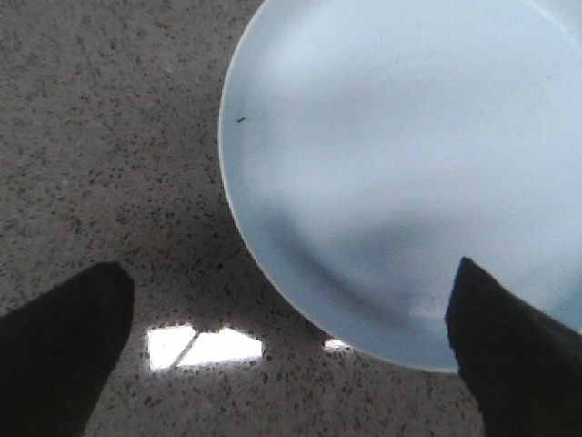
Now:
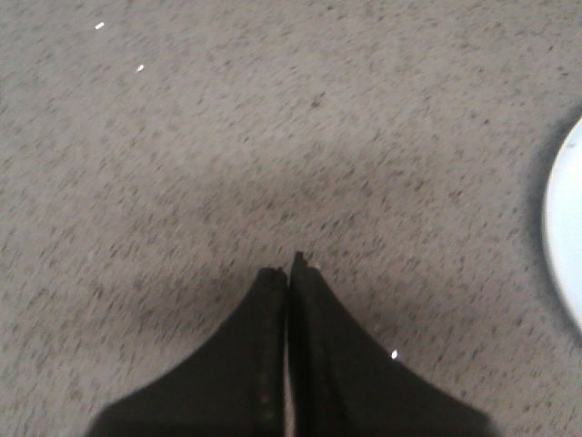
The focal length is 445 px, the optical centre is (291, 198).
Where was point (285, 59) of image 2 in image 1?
out of view
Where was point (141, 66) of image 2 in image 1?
out of view
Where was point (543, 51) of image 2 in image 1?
out of view
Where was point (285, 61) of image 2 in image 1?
out of view
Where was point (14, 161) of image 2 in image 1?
out of view
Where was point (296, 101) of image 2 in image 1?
out of view
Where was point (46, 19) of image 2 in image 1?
out of view
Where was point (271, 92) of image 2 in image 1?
out of view
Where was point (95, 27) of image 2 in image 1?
out of view
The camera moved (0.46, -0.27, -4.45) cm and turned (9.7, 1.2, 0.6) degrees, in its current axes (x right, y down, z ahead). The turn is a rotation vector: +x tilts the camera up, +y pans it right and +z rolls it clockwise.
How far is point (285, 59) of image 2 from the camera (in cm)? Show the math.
Match in image 1: out of view, so can't triangulate
Depth ≈ 26.9 cm
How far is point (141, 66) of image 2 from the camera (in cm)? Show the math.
Match in image 1: out of view, so can't triangulate
Depth ≈ 26.7 cm
